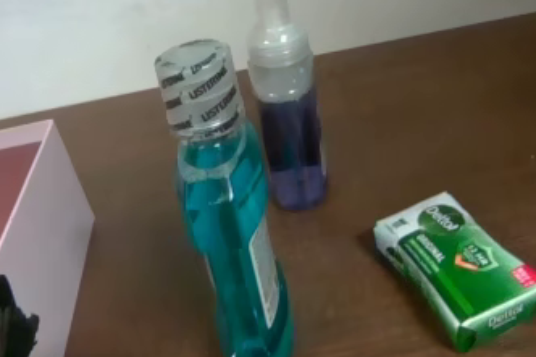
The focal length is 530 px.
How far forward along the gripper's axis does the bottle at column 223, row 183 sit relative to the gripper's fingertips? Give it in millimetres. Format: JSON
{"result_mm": 109}
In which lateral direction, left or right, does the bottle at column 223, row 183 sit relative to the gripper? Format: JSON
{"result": "left"}
